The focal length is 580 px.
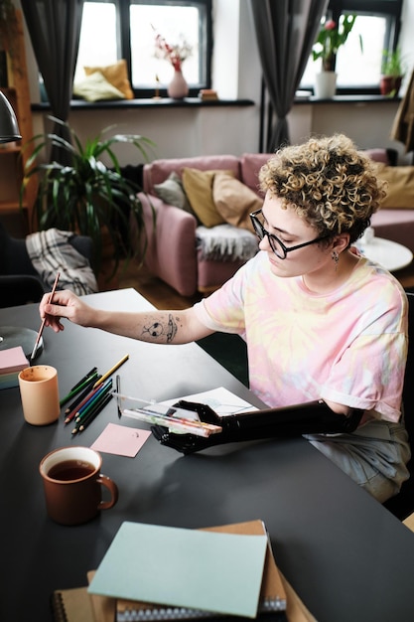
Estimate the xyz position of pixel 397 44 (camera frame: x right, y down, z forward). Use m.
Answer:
(1.77, -2.47, 5.36)

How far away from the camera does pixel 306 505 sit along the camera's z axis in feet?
2.87

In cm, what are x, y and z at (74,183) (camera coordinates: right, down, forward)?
(-73, -70, 319)

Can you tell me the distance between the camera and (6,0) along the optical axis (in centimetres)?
310

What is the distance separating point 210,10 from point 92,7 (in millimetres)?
948

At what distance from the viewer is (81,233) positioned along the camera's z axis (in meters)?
3.21

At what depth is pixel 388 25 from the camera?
17.4 feet

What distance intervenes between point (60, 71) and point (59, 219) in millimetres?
1036

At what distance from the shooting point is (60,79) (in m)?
3.57

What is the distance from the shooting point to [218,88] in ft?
15.3

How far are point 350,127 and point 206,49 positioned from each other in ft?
5.02

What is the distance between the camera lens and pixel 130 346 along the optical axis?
1389 millimetres

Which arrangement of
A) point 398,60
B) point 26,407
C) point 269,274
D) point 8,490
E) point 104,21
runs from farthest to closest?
point 398,60
point 104,21
point 269,274
point 26,407
point 8,490

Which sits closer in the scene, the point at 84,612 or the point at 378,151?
the point at 84,612

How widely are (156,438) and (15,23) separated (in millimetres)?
2925

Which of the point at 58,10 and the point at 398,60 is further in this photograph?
the point at 398,60

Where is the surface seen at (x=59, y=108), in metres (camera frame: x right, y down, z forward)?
(-0.93, -1.27, 3.63)

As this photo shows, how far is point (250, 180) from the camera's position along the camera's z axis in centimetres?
413

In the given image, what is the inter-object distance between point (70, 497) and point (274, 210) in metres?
0.66

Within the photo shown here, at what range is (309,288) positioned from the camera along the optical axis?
124cm

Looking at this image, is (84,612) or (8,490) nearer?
(84,612)

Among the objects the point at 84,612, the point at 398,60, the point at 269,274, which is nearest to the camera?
the point at 84,612

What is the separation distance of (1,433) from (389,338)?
0.75 m
